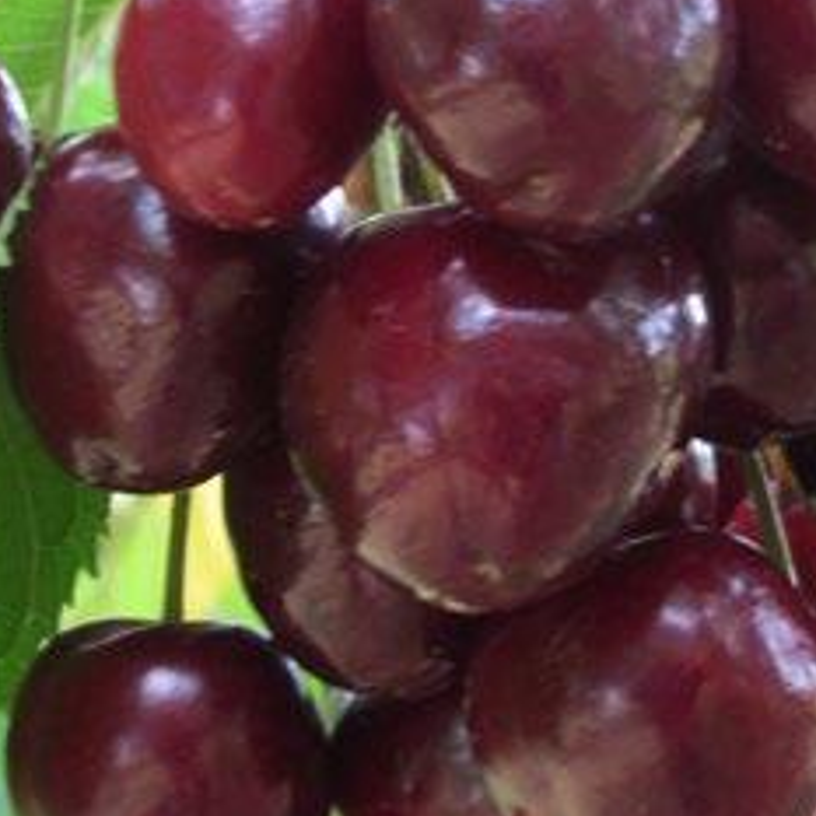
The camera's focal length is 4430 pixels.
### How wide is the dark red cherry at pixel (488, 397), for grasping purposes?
Approximately 2.7cm.

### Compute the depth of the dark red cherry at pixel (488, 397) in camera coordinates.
Approximately 27.4cm.

